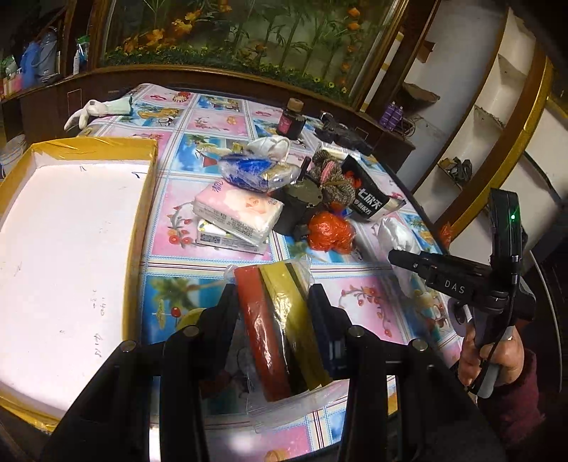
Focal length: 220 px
Q: The pink tissue pack length? Roughly is fine.
A: 8 centimetres
Q: What's the distance from my viewpoint to the pink tissue pack? Roughly is fine.
A: 19 centimetres
